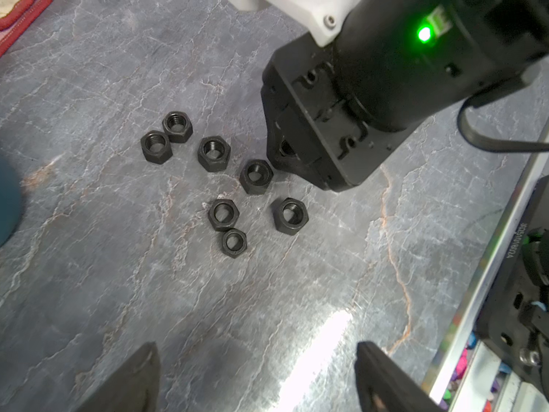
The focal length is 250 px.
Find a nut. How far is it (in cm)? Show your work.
Pixel: (213, 149)
Opposite edges: (214, 136), (214, 171)
Size in pixels = 171 - 136 = 35 px
True size: about 2.7 cm
Depth = focal length * true size / size in pixels = 250 * 2.7 / 35 = 19.3 cm
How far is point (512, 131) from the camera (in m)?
0.270
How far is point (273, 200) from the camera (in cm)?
20.1
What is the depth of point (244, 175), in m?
0.188
